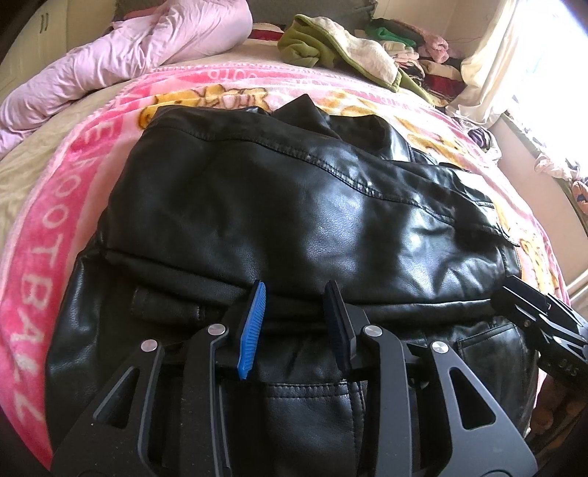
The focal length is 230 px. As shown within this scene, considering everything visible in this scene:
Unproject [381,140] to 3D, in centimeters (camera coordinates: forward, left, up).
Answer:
(25.1, -11.0, 11.8)

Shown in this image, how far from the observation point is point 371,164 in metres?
0.196

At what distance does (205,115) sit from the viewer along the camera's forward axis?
0.556 feet

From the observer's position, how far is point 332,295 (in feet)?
0.332

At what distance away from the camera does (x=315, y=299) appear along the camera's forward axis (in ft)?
0.377

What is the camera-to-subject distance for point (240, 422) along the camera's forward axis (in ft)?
0.254

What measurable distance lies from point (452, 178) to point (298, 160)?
202 mm

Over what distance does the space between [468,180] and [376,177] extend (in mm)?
168

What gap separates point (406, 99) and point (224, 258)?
31.44 inches

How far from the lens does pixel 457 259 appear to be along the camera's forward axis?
0.490ft

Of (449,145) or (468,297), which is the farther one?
(449,145)

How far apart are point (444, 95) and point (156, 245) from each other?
1989mm

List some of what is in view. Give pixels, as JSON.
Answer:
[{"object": "pink blanket", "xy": [55, 257]}, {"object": "curtain", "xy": [493, 62]}]

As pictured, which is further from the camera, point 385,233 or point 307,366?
point 385,233

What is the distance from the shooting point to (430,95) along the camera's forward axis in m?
1.228

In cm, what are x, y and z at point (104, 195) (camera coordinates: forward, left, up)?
(15.0, 17.1, 3.5)

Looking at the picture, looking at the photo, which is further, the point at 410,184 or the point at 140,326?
the point at 410,184

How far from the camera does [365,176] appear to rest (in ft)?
0.600
